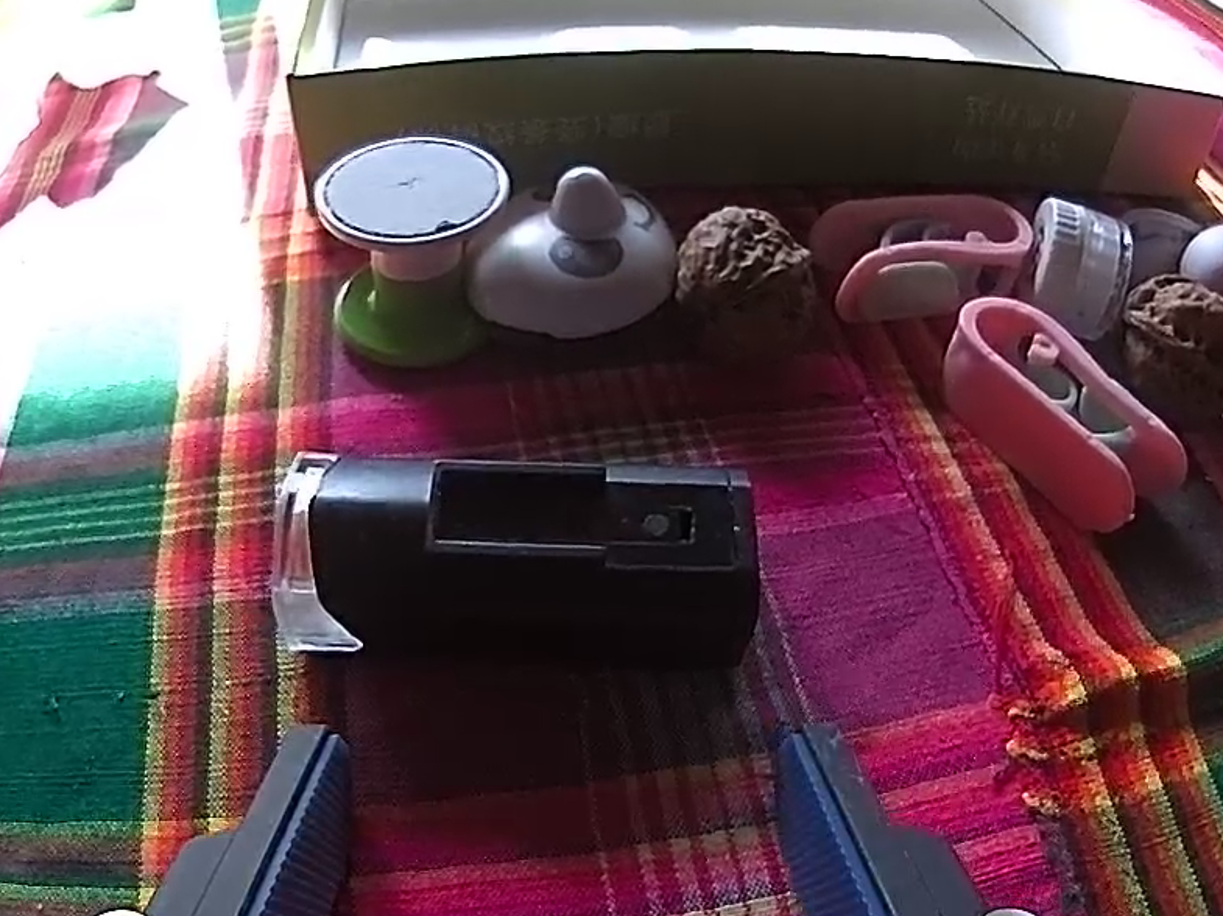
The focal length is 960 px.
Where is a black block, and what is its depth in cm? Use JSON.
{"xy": [521, 558], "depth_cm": 12.2}
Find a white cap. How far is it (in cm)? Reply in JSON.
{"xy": [1082, 246], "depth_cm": 16.9}
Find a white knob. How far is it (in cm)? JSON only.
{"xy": [575, 254], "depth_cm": 16.6}
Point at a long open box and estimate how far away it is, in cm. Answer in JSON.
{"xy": [754, 114], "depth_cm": 19.4}
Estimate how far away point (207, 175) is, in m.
0.219
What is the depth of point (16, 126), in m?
0.228
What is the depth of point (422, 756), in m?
0.127
